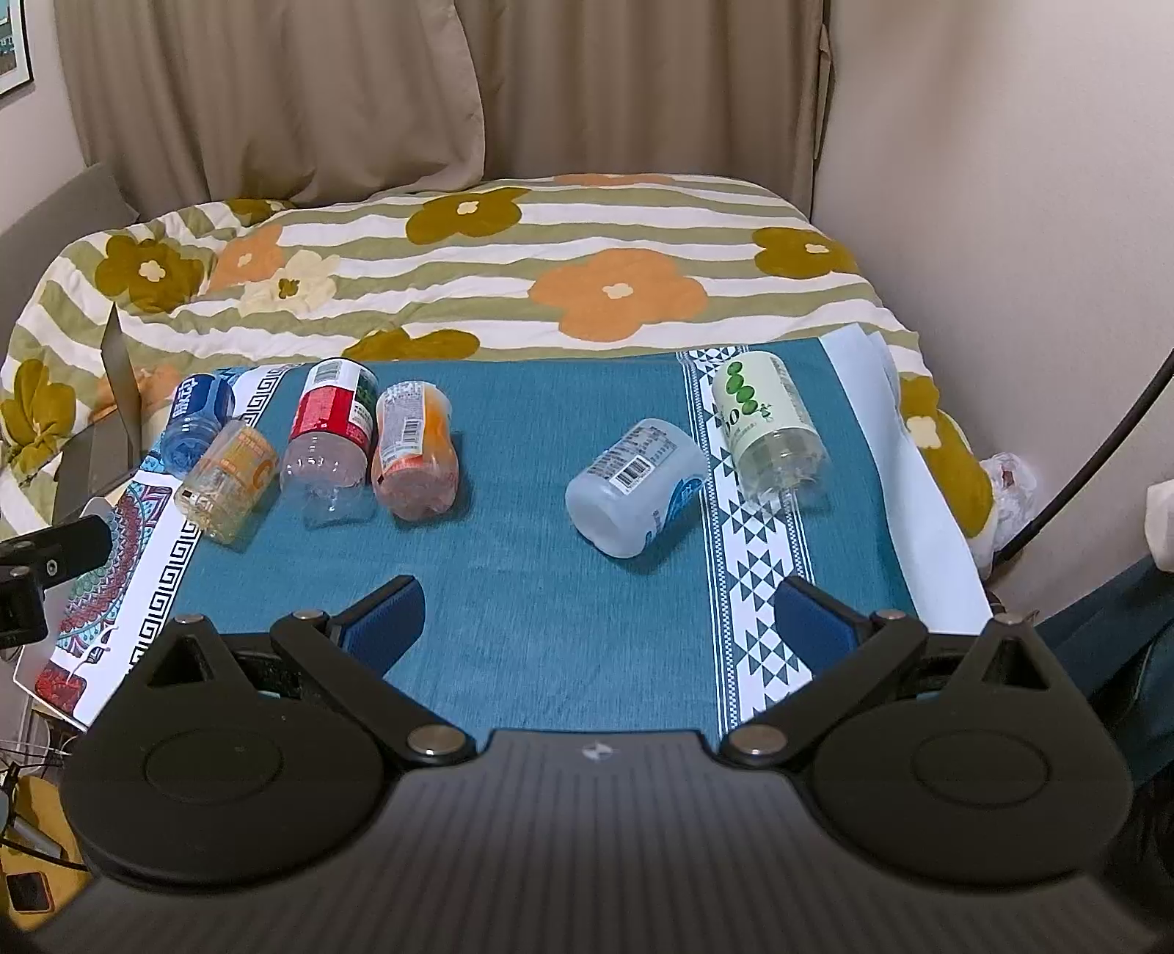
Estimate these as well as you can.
Which way across the photo must the teal woven cloth at 529,587 be dragged so that it reaches the pale green-dotted cup? Answer right or left. Answer: right
Looking from the pale green-dotted cup in the image, is the teal woven cloth at 529,587 up or down? Answer: down
camera frame: the location of the barcode label at 632,470 relative to the teal woven cloth at 529,587, as left/right, up/down, forward/back distances? A rough figure will do. Answer: right: 6 centimetres, then up: 7 centimetres, then back: 2 centimetres
